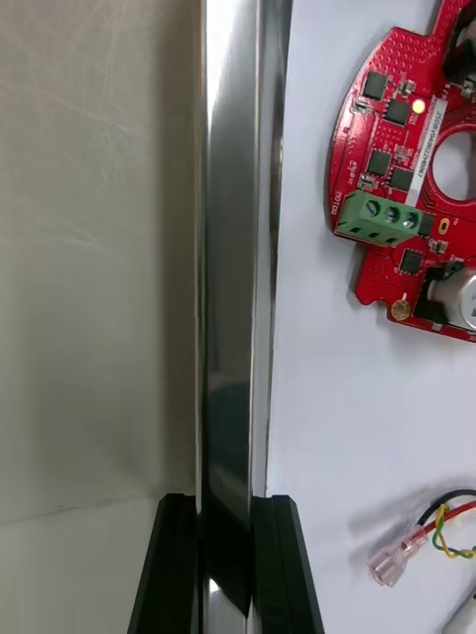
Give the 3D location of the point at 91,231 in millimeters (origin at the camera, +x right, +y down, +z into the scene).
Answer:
(-33, -21, 94)

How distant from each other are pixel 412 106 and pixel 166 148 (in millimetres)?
74

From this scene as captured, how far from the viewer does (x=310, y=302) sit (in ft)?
0.40

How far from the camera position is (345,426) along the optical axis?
0.13 m

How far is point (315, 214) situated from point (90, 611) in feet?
0.44

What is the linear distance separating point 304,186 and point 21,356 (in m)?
0.09

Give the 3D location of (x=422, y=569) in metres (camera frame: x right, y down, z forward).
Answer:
(0.074, 0.096, 0.147)

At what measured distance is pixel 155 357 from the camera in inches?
4.05

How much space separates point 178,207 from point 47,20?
0.05 meters

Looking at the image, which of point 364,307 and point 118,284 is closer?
point 118,284

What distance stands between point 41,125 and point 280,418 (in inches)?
4.12

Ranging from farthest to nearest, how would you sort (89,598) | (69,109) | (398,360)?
(398,360) > (89,598) > (69,109)

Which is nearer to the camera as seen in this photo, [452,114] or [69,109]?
[69,109]

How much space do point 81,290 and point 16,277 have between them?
0.01m

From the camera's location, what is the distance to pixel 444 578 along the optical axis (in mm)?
148

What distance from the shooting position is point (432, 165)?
0.382ft

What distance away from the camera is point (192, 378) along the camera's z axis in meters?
0.11

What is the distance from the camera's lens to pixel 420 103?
0.370ft

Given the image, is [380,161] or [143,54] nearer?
[143,54]

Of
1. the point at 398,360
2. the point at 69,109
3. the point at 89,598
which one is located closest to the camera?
the point at 69,109

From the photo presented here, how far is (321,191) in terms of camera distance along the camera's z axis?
116 mm

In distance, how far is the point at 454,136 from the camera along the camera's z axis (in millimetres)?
114

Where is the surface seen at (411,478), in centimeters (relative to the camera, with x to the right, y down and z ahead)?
(6.6, 5.9, 14.1)
